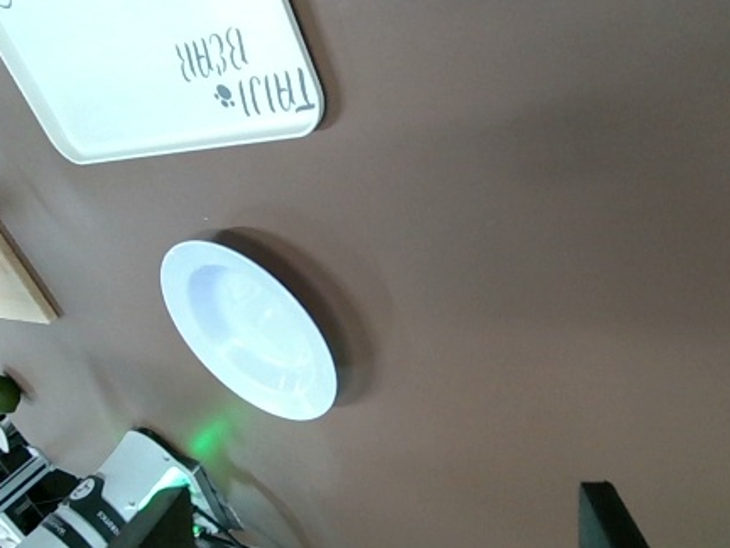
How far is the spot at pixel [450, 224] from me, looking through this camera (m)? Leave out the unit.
0.471
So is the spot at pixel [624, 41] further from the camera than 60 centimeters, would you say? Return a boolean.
False
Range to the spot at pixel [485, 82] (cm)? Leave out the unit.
39.0
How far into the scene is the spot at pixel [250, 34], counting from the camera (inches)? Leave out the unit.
18.7
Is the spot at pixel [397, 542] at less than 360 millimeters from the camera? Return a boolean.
False
